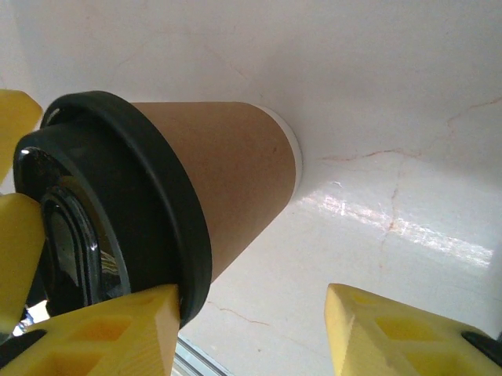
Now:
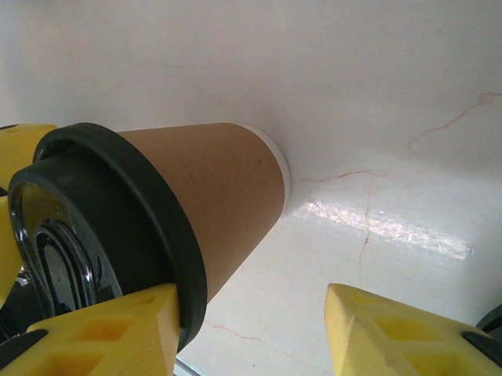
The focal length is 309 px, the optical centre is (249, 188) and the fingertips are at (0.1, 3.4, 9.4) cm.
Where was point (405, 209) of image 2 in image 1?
[437, 193]
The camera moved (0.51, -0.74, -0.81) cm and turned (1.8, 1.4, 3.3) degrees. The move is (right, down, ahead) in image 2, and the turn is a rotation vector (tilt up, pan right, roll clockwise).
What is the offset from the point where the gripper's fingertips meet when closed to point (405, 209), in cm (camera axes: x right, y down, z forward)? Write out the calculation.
Same point in image 1: (437, 193)
Lens distortion: small
Without the rotation = (437, 193) rotated by (-1.8, -1.4, -3.3) degrees = (427, 192)
Parallax in x = 427 - 405 = 22 px
Pixels from centre = 427 - 249 = 178 px
Depth = (focal length * move right - pixels from centre * move ahead) / parallax = (309 * 0.51 - 178 * (-0.81)) / 22 = (157.59 - (-144.18)) / 22 = 301.77 / 22 = 13.7 cm
Right of the camera = (x - centre x) * depth / focal length = (405 - 249) * 13.7 / 309 = 6.9 cm
Down from the camera = (y - centre y) * depth / focal length = (209 - 188) * 13.7 / 309 = 0.9 cm
From the fingertips = (right, down, depth) - fingertips = (6.9, 0.9, 13.7) - (0.1, 3.4, 9.4) = (6.8, -2.5, 4.3) cm
Between the fingers? no
